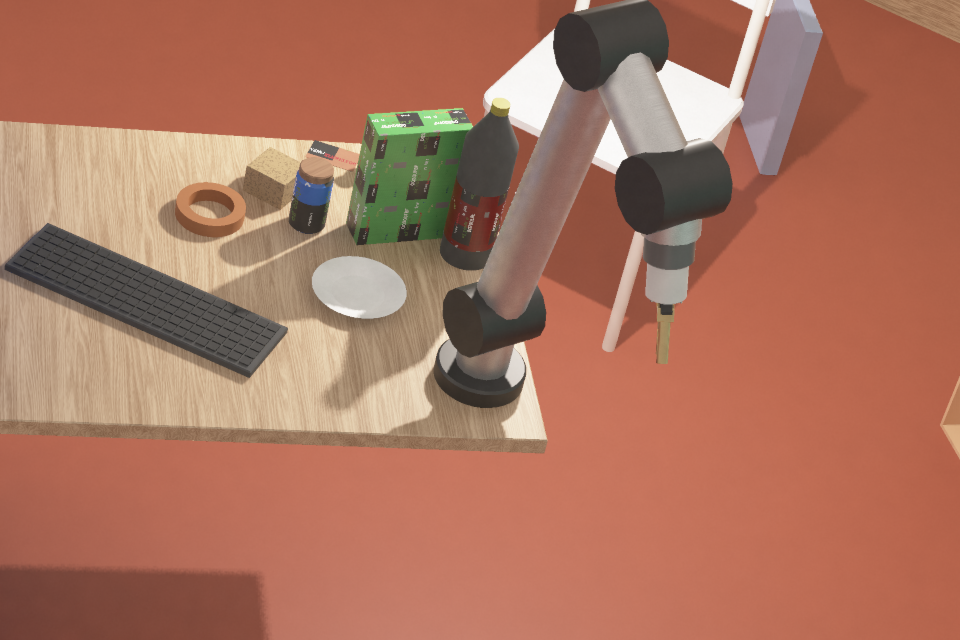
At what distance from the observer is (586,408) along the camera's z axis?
18.038 feet

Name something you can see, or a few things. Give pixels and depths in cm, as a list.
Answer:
- box (271, 177): 440.0 cm
- bottle (480, 189): 429.0 cm

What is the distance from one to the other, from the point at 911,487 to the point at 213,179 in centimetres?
179.2

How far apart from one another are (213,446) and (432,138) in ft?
3.770

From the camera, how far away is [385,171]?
4.304m

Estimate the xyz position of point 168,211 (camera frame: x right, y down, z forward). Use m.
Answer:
(-0.510, -0.178, 4.367)

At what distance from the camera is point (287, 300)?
4.253m

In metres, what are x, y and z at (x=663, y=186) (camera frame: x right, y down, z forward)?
(0.246, -0.179, 3.574)

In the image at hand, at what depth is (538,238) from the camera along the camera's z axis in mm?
3924

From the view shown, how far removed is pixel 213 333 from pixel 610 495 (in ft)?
4.580

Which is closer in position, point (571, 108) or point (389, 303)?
point (571, 108)

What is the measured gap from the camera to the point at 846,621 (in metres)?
5.165

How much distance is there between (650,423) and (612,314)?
25.4 centimetres

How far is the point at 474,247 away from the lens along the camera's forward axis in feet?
14.324

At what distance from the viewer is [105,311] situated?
4.139 meters

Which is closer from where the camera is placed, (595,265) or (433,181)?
(433,181)

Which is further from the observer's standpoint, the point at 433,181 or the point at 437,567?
the point at 437,567

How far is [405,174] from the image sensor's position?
4.323 m
